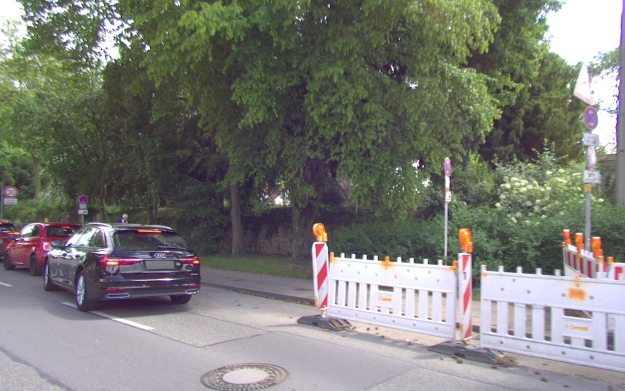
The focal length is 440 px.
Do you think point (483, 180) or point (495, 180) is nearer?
point (495, 180)

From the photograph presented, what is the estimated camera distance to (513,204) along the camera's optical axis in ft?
41.2

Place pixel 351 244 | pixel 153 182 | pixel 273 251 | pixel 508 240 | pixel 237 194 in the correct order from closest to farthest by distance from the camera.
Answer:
pixel 508 240
pixel 351 244
pixel 237 194
pixel 273 251
pixel 153 182

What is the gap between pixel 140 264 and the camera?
716cm

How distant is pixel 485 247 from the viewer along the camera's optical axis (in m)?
9.43

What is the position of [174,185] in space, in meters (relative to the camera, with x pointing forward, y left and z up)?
(19.27, 5.88, 0.41)

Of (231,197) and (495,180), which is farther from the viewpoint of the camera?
(231,197)

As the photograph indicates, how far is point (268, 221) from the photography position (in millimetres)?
19446

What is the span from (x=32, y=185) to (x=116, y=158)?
2282cm

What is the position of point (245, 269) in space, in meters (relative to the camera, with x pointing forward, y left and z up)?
(13.71, 2.04, -2.20)

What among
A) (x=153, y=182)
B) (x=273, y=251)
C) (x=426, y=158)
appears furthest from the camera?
(x=153, y=182)

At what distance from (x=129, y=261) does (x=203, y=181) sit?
14.2m

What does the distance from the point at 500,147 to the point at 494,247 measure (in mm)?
16565

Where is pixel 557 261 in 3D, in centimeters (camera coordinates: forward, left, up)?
(849, -487, -127)

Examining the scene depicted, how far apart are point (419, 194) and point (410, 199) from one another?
362 mm

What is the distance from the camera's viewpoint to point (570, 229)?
24.6ft

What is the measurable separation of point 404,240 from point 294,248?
622 centimetres

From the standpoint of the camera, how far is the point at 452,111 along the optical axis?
11.4m

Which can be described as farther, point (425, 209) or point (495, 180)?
point (425, 209)

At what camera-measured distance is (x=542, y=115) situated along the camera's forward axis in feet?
78.2

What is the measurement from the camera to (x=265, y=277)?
11.9 m

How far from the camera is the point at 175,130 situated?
20.4 meters

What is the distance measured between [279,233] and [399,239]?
8731 millimetres
